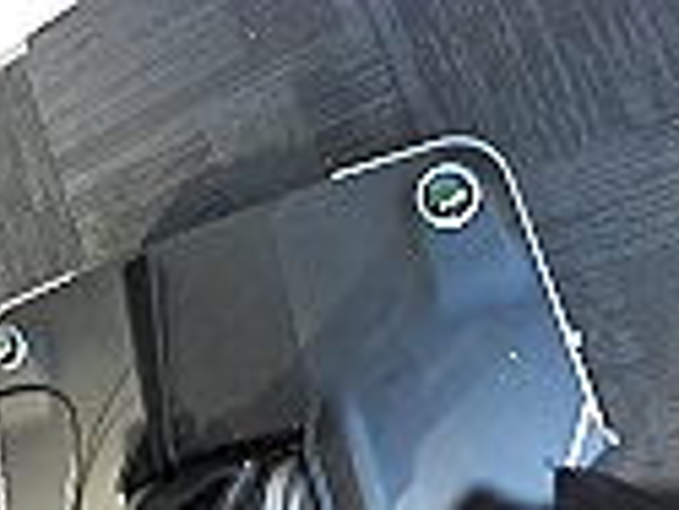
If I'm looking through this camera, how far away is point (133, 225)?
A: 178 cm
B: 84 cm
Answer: B: 84 cm
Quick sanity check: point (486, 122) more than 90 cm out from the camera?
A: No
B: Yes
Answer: A: No
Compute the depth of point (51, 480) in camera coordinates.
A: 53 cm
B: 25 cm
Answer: A: 53 cm
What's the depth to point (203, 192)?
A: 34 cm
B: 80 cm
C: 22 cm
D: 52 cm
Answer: B: 80 cm
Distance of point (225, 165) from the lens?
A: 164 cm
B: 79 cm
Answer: B: 79 cm
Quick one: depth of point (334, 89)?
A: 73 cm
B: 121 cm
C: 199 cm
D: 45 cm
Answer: A: 73 cm
